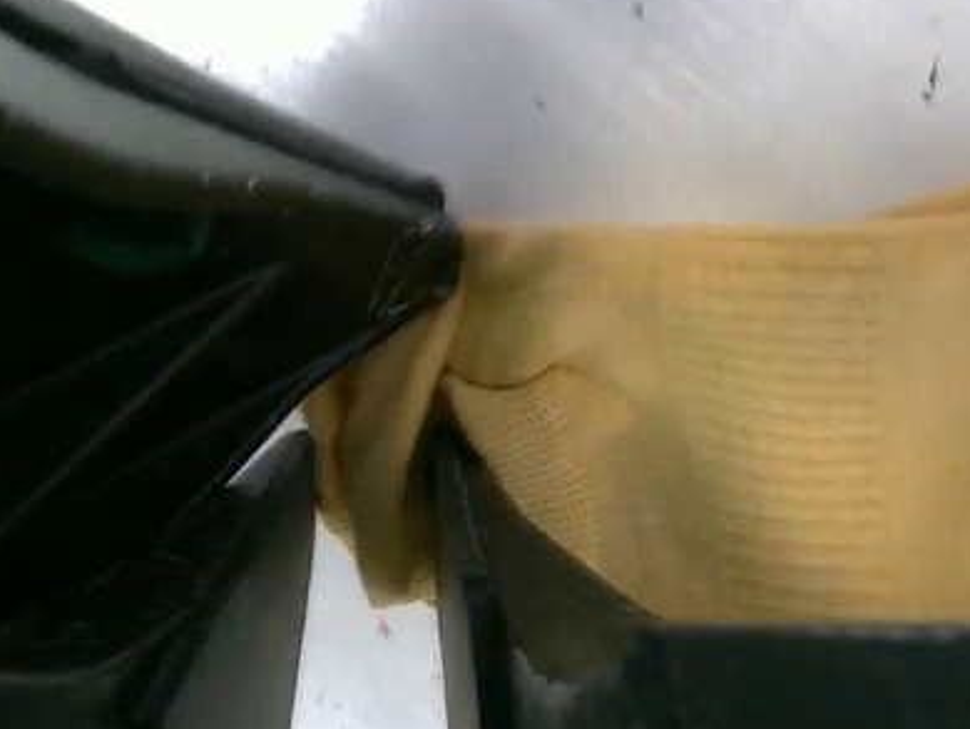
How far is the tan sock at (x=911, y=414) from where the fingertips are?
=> I estimate 7.4 cm.
